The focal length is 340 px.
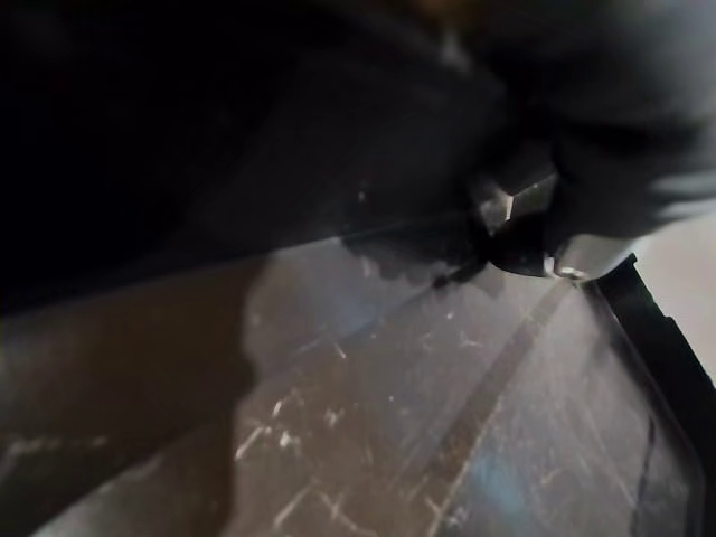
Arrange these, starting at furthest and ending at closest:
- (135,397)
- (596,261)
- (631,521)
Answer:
(631,521) > (596,261) > (135,397)

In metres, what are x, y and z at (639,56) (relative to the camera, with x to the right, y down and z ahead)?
(0.029, -0.024, 0.036)

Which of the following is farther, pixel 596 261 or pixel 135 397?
pixel 596 261

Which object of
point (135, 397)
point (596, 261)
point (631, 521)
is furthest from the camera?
point (631, 521)

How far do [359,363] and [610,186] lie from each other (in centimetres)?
4.9

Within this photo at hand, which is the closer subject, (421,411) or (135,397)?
(135,397)

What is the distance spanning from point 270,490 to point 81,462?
2.2 cm

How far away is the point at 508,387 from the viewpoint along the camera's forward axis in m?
0.089

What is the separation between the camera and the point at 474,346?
0.284ft

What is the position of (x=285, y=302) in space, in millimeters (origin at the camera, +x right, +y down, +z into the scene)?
(-14, 4, 59)

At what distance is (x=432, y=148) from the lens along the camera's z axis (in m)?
0.066

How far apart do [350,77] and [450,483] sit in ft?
0.232

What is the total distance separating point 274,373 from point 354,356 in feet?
0.051

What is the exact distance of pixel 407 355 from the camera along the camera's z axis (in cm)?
7.1

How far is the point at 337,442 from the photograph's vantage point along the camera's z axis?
0.054 meters

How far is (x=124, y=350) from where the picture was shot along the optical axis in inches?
1.71

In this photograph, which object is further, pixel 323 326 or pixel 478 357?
pixel 478 357

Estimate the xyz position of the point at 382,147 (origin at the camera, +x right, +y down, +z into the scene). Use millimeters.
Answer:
(3, -23, 61)

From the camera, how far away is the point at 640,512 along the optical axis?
10.1cm

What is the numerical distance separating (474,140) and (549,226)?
2.3 cm

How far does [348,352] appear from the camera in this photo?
62 mm

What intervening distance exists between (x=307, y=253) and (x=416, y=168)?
28 mm

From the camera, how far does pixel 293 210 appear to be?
0.198 feet
